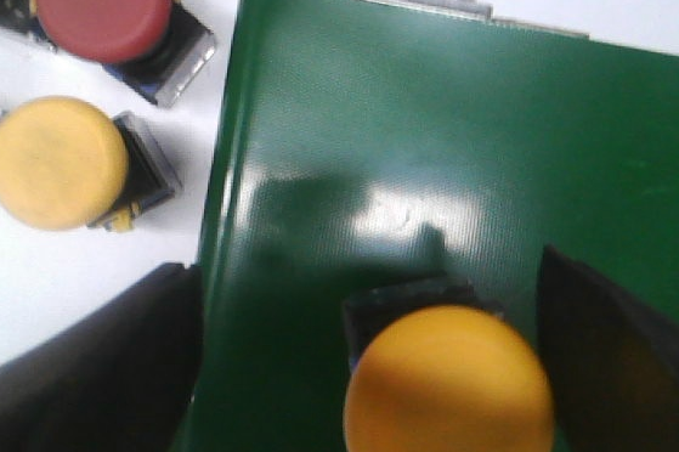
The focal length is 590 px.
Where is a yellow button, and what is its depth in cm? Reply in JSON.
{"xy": [448, 395], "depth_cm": 10.0}
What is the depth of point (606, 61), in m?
0.191
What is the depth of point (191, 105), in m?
0.248
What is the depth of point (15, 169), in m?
0.171
